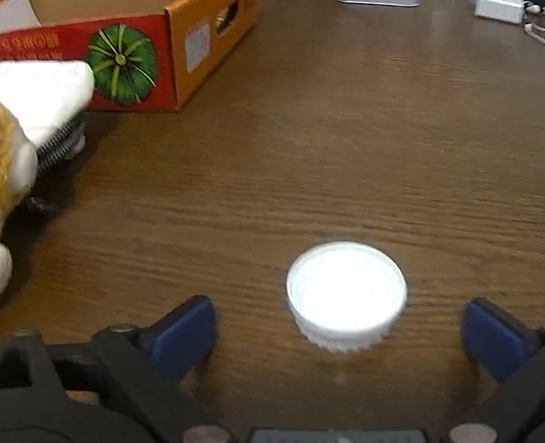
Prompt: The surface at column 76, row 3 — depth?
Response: Approximately 48.3 centimetres.

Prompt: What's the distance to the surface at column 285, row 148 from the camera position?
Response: Roughly 25.5 centimetres from the viewpoint.

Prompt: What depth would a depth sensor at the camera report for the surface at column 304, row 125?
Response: I'd say 27.4 centimetres.

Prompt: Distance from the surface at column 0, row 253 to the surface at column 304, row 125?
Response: roughly 18.6 centimetres

